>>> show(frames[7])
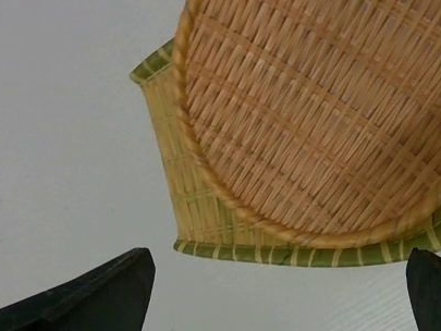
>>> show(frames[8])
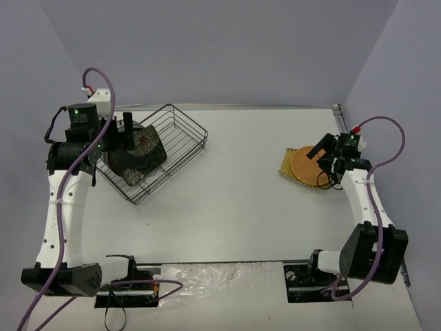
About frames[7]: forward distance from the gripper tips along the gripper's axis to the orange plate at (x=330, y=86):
11 cm
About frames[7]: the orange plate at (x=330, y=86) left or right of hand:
Right
